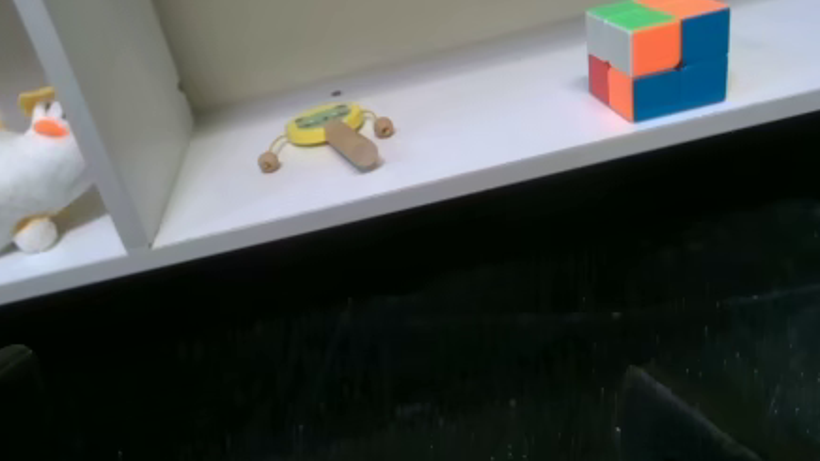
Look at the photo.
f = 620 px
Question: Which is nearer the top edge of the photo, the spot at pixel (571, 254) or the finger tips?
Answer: the spot at pixel (571, 254)

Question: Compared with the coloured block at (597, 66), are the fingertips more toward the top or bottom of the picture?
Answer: bottom

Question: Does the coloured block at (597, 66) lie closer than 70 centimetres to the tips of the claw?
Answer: yes

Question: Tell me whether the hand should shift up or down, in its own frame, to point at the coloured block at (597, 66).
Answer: down

